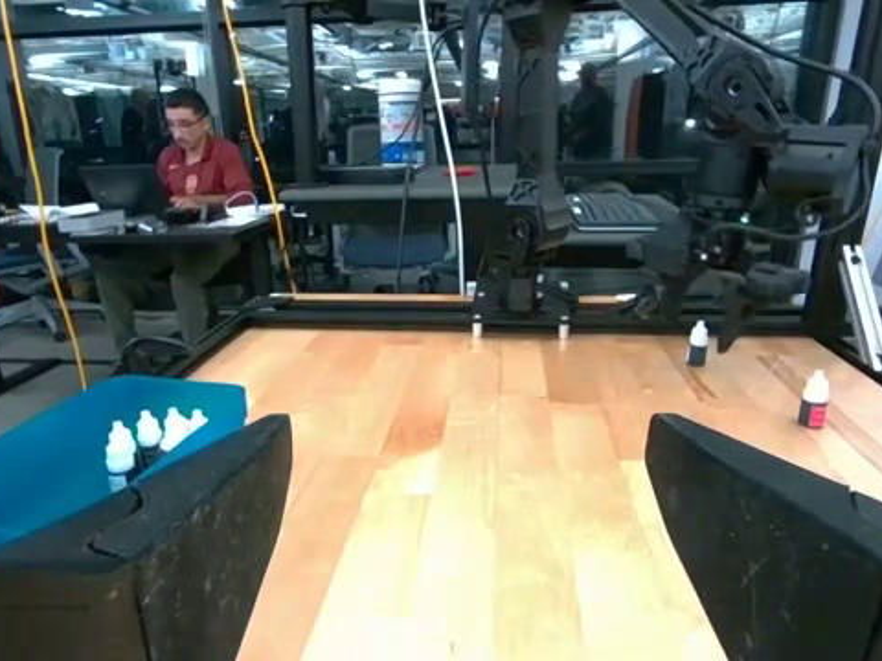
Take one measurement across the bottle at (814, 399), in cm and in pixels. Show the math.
Real span ≈ 4.8 cm
Opposite edges: (811, 428), (817, 372)
Span in pixels = sqrt((817 - 811)^2 + (428 - 372)^2) = 56 px
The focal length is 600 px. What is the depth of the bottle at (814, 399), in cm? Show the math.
Distance = focal length * real span / span in pixels = 600 * 4.8 / 56 = 51.4 cm
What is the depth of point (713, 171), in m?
0.557
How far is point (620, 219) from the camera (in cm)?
113.9
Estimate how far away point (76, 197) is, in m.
2.564
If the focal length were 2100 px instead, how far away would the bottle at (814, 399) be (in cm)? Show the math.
Distance = focal length * real span / span in pixels = 2100 * 4.8 / 56 = 180.0 cm
